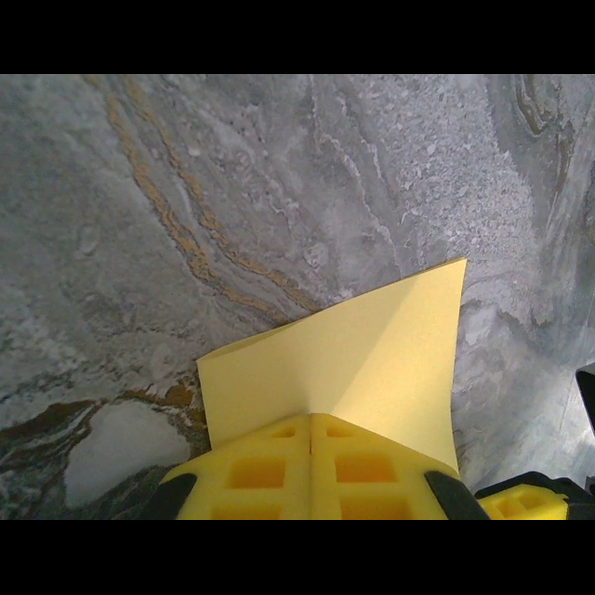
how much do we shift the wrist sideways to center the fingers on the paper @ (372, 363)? Right by 0.7 inches.
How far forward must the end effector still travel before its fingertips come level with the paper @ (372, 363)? 0.7 inches.
